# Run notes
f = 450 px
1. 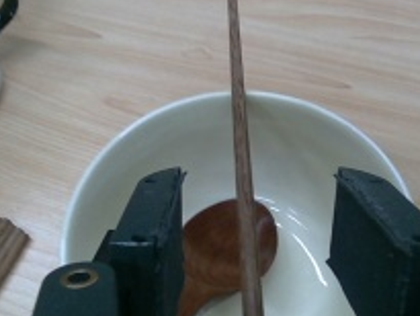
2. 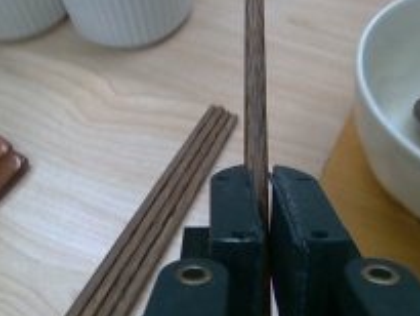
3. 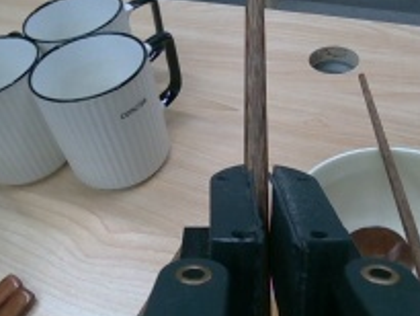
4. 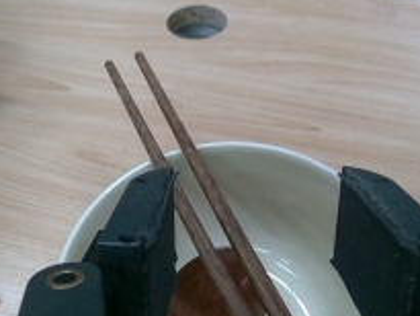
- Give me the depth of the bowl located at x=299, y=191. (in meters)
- It's 0.185 m away.
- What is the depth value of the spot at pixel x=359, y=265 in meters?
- It's about 0.087 m away.
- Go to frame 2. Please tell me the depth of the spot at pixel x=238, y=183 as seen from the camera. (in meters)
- Approximately 0.094 m.
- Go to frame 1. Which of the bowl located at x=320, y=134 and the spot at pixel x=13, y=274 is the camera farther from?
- I'd go with the spot at pixel x=13, y=274.
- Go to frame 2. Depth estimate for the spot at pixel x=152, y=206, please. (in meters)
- It's roughly 0.225 m from the lens.
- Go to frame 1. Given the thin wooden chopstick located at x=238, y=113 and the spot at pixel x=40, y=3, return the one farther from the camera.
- The spot at pixel x=40, y=3, I'd say.
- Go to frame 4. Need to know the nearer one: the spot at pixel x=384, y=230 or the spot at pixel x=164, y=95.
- The spot at pixel x=384, y=230 is nearer the lens.
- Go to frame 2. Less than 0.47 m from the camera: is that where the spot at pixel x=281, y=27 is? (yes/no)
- Yes.
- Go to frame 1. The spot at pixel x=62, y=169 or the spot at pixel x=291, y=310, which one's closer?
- Closer: the spot at pixel x=291, y=310
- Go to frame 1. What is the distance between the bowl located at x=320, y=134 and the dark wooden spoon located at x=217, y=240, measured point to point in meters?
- Close to 0.062 m.
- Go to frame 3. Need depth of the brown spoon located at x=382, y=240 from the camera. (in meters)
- 0.272 m from the camera.
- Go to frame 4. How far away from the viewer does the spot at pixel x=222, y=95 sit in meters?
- The depth is 0.309 m.
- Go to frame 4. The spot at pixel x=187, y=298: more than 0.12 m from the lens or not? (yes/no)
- Yes.
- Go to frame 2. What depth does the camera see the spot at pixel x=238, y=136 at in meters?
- I'd say 0.251 m.
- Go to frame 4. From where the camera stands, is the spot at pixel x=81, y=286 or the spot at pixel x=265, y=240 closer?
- The closer one is the spot at pixel x=81, y=286.
